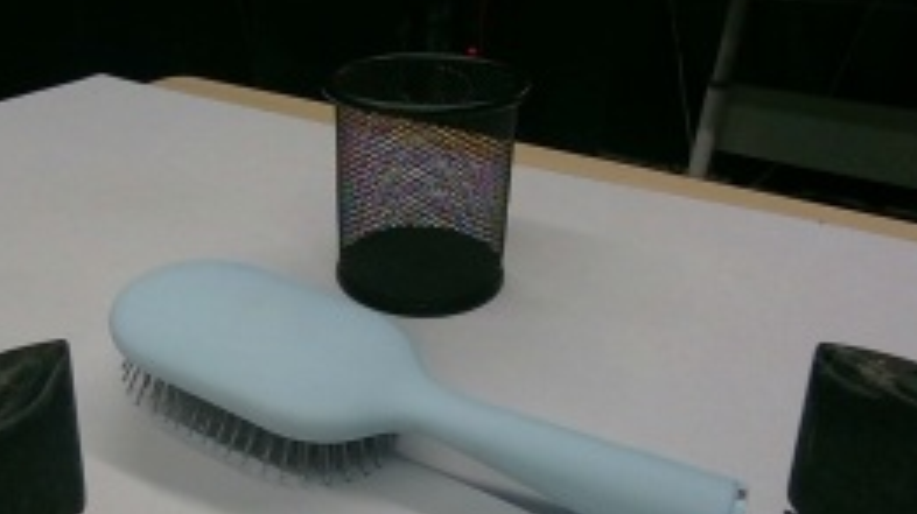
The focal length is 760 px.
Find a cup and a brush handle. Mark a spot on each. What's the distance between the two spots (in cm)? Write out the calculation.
Cup: pixel (442, 162), depth ≈ 31.1 cm
Brush handle: pixel (652, 498), depth ≈ 21.7 cm
Gap in the image plane ≈ 12.6 cm
Depth gap = 31.1 − 21.7 = 9.4 cm
Straight-line distance = √(gap in the image plane² + depth gap²) = √(12.6² + 9.4²) = 15.7 cm
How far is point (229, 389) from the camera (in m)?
0.24
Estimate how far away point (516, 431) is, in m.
0.24
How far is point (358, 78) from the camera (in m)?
0.35
